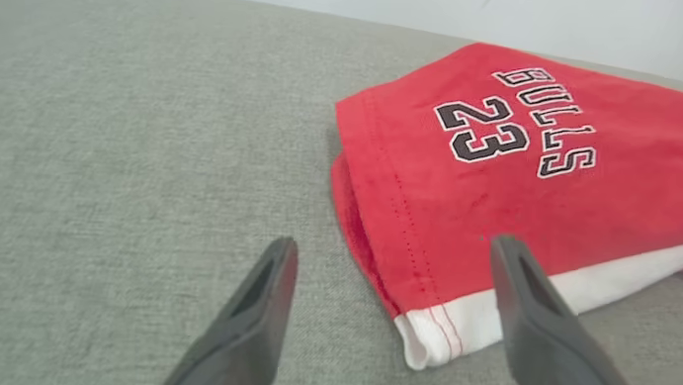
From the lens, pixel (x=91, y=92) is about 245 mm away.
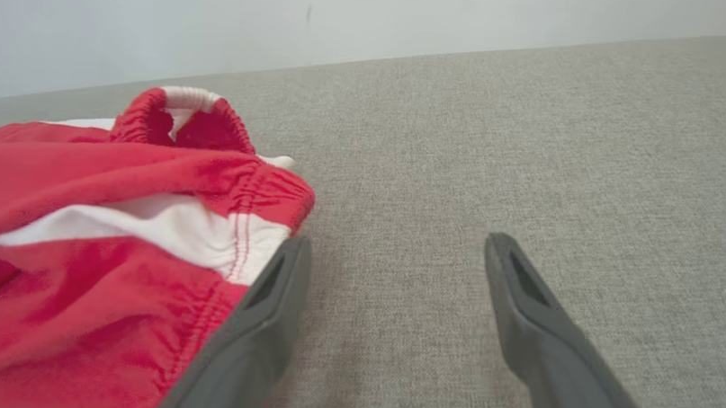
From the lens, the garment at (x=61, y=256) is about 131 mm away.
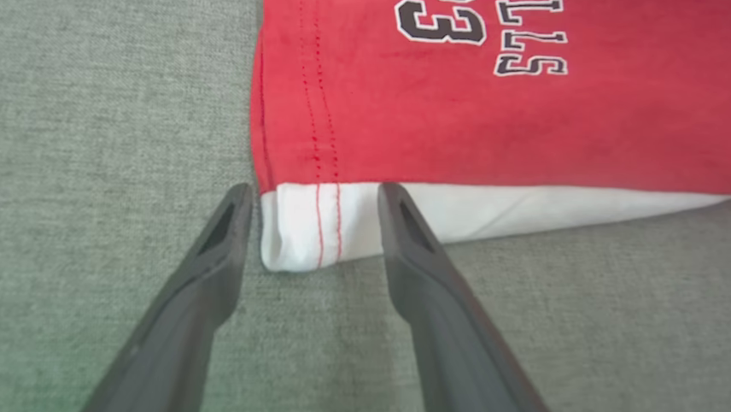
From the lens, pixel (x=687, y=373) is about 139 mm away.
